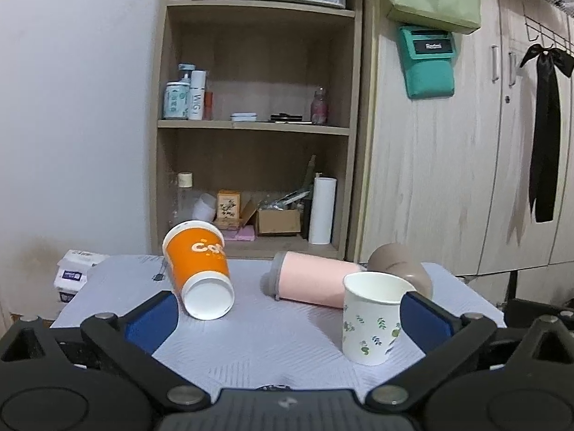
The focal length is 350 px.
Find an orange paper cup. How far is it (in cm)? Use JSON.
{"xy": [200, 271], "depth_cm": 37.5}
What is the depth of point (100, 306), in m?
0.373
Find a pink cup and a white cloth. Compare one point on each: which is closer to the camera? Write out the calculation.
Pink cup: pixel (314, 286), depth: about 41.8 cm
White cloth: pixel (263, 336), depth: about 35.9 cm
Compare the depths: 35.9 < 41.8
Closer to the camera: white cloth
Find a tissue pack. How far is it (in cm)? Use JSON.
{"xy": [74, 273], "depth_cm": 86.2}
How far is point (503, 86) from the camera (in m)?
0.746
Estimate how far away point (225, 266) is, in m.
0.413
